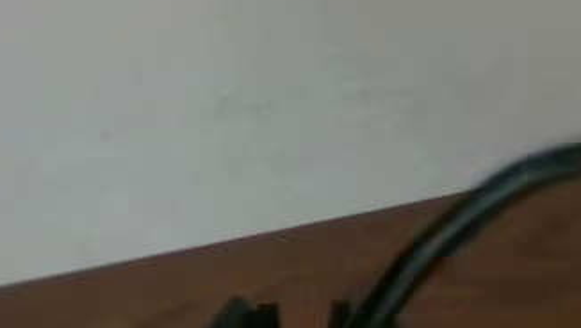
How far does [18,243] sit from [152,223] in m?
0.115

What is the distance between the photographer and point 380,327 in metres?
0.080

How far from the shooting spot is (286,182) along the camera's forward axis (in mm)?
577

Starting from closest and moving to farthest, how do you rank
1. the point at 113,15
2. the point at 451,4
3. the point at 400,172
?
the point at 113,15 → the point at 451,4 → the point at 400,172

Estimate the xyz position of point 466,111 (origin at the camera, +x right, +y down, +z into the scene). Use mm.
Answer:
(185, -56, 605)

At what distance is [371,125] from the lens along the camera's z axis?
0.573 meters

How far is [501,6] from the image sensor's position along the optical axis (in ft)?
1.796

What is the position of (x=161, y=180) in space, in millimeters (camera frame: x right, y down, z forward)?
(-116, 14, 528)

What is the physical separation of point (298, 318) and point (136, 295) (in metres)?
0.147

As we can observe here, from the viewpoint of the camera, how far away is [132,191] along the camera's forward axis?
52.5cm

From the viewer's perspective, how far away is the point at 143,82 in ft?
1.549

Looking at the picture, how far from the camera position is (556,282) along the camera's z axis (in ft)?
1.827

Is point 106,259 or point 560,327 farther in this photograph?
point 106,259

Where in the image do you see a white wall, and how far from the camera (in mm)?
[262, 32], 481 mm

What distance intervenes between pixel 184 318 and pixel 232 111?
183 mm

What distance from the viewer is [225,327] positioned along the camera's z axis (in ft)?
0.266

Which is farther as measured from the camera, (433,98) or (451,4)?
(433,98)

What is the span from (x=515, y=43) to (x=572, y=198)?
211 mm

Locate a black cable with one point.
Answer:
(533, 173)
